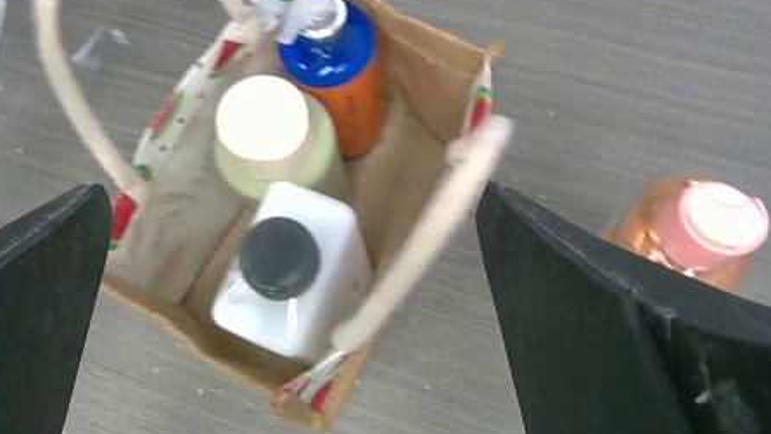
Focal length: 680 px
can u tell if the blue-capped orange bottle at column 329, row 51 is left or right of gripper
right
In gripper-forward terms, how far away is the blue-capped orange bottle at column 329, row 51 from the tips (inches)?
7.4 inches
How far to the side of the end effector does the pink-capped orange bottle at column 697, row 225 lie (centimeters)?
right 15.2 centimeters
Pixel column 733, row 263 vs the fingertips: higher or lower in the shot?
lower
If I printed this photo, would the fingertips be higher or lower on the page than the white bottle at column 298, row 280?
higher
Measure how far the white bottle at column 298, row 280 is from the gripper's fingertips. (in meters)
0.150 meters
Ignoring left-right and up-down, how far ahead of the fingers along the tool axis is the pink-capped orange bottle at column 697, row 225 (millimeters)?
51 millimeters
